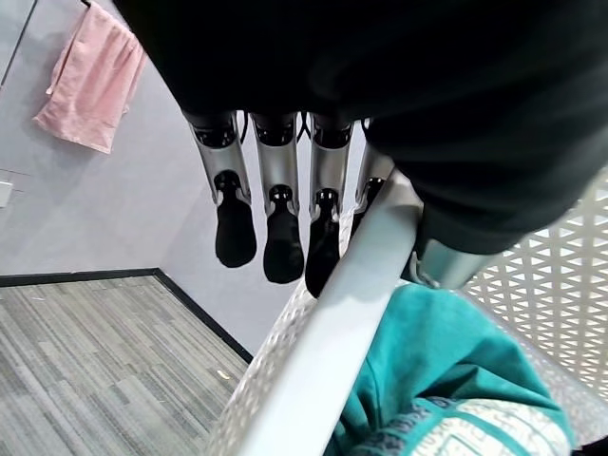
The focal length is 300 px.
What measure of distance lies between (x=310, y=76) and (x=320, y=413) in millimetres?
70

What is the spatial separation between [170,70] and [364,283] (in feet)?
0.216

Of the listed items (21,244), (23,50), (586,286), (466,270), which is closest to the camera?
(466,270)

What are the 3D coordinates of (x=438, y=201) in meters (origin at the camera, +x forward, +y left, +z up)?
(0.067, -0.029, 0.010)

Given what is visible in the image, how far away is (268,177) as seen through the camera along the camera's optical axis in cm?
13.3

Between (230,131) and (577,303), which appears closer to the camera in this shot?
(230,131)

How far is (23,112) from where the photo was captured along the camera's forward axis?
74.7 centimetres

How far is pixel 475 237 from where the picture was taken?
0.071 m

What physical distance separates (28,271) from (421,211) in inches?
53.35

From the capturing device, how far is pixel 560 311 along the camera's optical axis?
8.36 inches

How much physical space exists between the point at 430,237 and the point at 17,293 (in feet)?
4.504

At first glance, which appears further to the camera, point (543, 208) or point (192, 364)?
point (192, 364)

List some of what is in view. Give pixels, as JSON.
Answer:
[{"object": "pale wall", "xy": [113, 209]}]

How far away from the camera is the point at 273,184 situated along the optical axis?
0.435 feet

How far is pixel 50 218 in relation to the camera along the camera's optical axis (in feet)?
3.145

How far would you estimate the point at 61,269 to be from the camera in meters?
1.078

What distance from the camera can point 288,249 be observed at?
120 mm

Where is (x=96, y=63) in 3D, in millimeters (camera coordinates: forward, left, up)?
(759, 560, 476)
